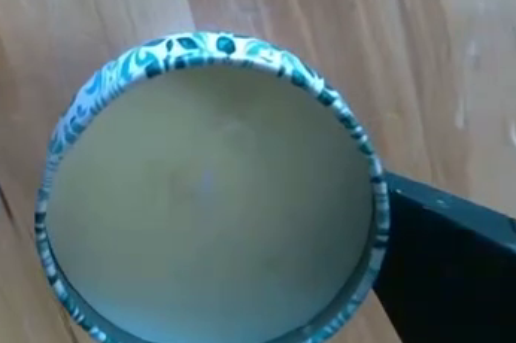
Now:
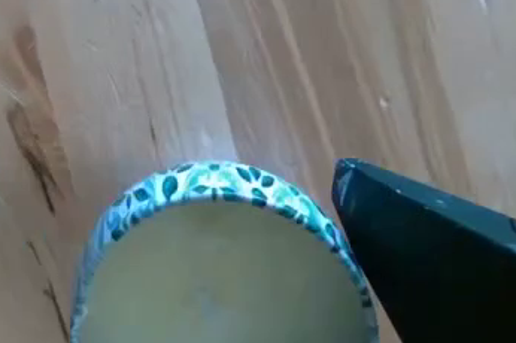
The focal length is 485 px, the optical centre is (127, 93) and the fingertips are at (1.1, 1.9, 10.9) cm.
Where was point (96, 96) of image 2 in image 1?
out of view
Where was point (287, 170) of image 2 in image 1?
[244, 17]
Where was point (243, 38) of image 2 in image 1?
out of view
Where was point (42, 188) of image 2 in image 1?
out of view
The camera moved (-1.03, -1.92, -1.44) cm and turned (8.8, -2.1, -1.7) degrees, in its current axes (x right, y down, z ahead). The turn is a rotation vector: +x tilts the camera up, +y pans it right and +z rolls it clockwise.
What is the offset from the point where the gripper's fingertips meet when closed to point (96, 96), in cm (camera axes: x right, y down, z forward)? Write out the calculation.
Match in image 1: out of view, so can't triangulate
Depth ~ 12.9 cm
Right of the camera = (x - centre x) * depth / focal length = (96 - 127) * 12.9 / 485 = -0.8 cm
Down from the camera = (y - centre y) * depth / focal length = (96 - 93) * 12.9 / 485 = 0.1 cm
From the fingertips = (right, down, depth) - fingertips = (-0.8, 0.1, 12.9) - (1.1, 1.9, 10.9) = (-1.9, -1.8, 2.0) cm
Would closing now pinch that exact spot? no
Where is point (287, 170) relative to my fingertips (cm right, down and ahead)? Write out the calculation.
Match in image 1: (244, 17)
Lens distortion: small
With the camera's turn undone = (244, 17) rotated by (-8.8, 2.1, 1.7) degrees = (263, 95)
Shift in y = 95 - 170 = -75 px
Pixels from centre = 95 - 93 = 2 px
Depth = (focal length * move down - pixels from centre * move ahead) / shift = (485 * (-1.92) - 2 * (-1.44)) / (-75) = (-931.2 - (-2.88)) / (-75) = -928.32 / (-75) = 12.4 cm
Right of the camera = (x - centre x) * depth / focal length = (287 - 127) * 12.4 / 485 = 4.1 cm
Down from the camera = (y - centre y) * depth / focal length = (170 - 93) * 12.4 / 485 = 2.0 cm
From the fingertips = (right, down, depth) - fingertips = (4.1, 2.0, 12.4) - (1.1, 1.9, 10.9) = (3.0, 0.1, 1.5) cm
Would closing now pinch that exact spot? maybe
